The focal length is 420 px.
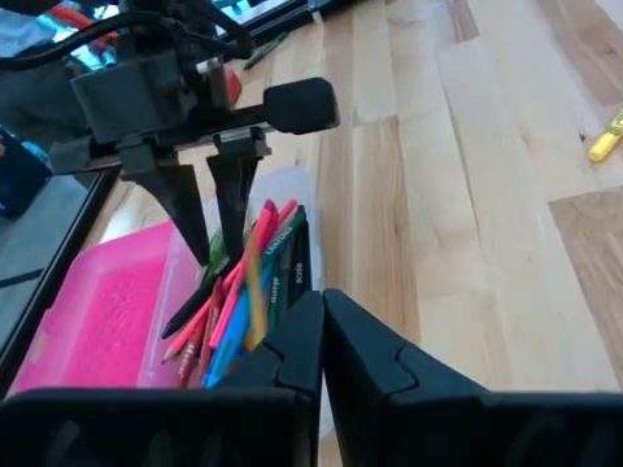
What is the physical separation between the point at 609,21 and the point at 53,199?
3358 millimetres

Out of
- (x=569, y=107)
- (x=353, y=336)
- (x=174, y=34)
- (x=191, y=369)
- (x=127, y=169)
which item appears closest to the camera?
(x=353, y=336)

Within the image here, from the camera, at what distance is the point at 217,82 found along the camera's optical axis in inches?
9.66

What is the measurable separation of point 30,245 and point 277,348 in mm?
3149

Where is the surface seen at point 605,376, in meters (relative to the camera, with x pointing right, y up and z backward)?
(0.138, -0.068, -0.205)

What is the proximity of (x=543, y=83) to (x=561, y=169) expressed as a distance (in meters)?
0.097

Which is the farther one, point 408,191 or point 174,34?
point 408,191

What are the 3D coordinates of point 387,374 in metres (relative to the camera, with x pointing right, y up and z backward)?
(0.011, -0.021, -0.064)

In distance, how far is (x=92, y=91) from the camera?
19.4 centimetres

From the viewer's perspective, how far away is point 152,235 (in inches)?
16.19

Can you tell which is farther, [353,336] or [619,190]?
[619,190]

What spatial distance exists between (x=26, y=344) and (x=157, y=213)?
0.193m

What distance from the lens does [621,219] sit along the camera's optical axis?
24.9 cm

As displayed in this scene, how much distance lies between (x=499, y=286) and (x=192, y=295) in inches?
8.47

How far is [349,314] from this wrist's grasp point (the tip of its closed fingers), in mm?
22

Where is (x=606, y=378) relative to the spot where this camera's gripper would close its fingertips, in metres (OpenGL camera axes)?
(0.135, -0.048, -0.095)

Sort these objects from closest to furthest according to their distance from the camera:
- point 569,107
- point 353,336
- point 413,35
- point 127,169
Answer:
point 353,336
point 127,169
point 569,107
point 413,35

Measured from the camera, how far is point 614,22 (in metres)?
0.353

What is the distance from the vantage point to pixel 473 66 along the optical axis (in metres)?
0.397

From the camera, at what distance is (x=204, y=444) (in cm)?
3.5

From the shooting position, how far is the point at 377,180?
0.355 m

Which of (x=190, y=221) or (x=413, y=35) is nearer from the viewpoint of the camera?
(x=190, y=221)

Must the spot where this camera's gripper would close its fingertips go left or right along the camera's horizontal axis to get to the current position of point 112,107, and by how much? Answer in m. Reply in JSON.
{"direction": "left", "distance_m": 0.100}

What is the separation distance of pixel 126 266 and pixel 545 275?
0.370 metres

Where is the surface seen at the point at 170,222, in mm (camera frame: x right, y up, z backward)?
(-139, 11, -405)

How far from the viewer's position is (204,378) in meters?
0.269

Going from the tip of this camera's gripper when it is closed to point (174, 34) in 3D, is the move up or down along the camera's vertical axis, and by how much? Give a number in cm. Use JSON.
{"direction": "up", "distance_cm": 12.0}
